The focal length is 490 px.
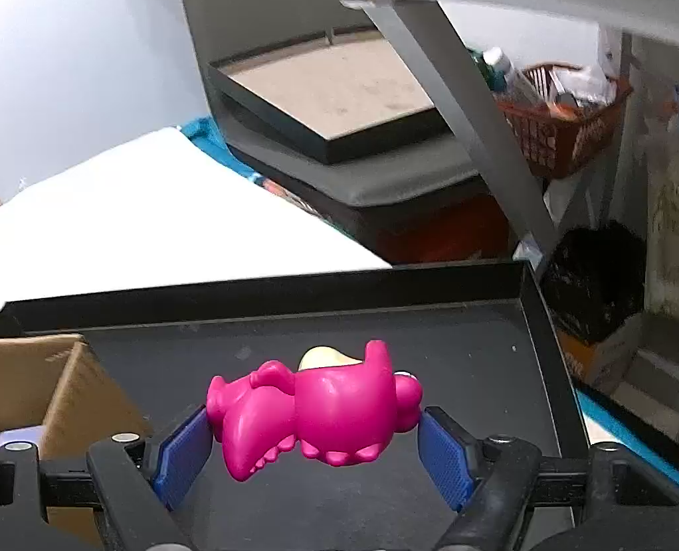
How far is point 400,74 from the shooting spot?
0.747 m

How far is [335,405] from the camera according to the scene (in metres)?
0.119

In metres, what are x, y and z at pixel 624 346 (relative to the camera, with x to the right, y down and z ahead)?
(0.410, 0.098, 0.621)

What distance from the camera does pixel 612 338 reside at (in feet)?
1.892

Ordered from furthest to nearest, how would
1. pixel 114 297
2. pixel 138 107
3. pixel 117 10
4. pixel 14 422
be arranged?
1. pixel 138 107
2. pixel 117 10
3. pixel 114 297
4. pixel 14 422

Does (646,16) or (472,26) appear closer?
(646,16)

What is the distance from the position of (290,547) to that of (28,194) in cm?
64.3

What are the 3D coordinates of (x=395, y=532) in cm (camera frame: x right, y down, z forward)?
(2.7, 12.0, 20.9)

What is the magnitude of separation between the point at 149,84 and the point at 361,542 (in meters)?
1.588

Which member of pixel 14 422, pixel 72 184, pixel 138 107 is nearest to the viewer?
pixel 14 422

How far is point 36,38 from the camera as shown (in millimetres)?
1168

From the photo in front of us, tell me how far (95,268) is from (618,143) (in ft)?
2.209

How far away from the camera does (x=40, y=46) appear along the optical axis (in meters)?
1.187

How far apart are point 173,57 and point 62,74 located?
14.74 inches

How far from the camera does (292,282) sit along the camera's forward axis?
316 mm

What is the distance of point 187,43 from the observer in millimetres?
1468

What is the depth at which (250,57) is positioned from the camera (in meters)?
0.749

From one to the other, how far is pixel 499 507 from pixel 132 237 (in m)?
0.460

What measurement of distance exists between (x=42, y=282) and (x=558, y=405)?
1.477ft

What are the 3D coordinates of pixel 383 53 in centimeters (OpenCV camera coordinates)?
(7.9, -39.0, 80.6)

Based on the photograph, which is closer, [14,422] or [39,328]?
[14,422]

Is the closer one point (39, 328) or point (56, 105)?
point (39, 328)

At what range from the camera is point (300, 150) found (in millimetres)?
600
